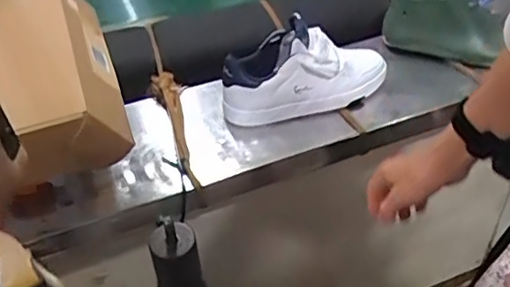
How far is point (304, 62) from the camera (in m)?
0.91
